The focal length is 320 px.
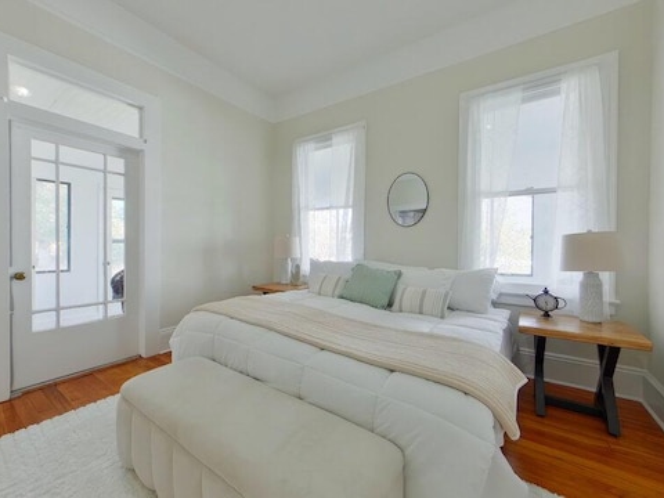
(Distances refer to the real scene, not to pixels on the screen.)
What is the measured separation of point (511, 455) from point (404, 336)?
2.84ft

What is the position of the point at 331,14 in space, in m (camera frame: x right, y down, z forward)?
(-0.02, -2.09, 2.83)

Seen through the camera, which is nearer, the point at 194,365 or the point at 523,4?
the point at 194,365

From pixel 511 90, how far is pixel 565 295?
1.74 metres

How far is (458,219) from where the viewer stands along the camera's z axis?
118 inches

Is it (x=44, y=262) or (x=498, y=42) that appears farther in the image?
(x=498, y=42)

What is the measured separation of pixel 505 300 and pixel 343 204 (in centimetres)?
189

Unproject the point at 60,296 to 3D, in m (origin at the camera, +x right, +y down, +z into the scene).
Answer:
(-2.22, 0.39, 2.44)

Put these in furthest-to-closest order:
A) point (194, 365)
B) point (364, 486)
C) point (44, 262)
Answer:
point (44, 262), point (194, 365), point (364, 486)

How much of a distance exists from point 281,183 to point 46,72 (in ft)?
8.31

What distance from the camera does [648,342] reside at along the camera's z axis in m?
1.91

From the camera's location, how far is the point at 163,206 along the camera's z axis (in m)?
3.08

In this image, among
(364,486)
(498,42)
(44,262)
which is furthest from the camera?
(498,42)

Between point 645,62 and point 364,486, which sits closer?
point 364,486

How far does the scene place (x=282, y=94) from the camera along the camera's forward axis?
4.24 m

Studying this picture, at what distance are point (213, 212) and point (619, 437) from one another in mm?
3786

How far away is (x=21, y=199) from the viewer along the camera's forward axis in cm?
217

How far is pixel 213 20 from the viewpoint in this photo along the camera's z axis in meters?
2.84

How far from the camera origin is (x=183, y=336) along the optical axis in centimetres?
206

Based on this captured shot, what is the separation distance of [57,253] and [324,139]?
2.93m

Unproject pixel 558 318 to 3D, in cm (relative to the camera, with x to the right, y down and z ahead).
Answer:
(159, 50, 236)

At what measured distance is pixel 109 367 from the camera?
2.71 metres

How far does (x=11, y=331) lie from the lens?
2.15 meters
